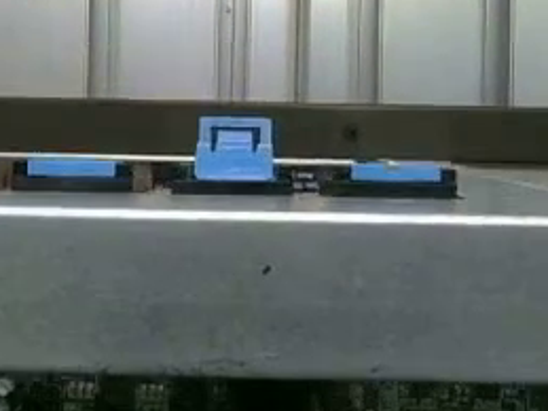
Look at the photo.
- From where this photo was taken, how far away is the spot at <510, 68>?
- 253mm
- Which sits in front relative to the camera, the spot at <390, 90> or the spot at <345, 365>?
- the spot at <345, 365>
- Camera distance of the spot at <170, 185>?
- 108mm
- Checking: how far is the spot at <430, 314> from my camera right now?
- 86mm
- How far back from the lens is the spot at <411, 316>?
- 86mm
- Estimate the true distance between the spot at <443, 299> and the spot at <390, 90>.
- 174mm
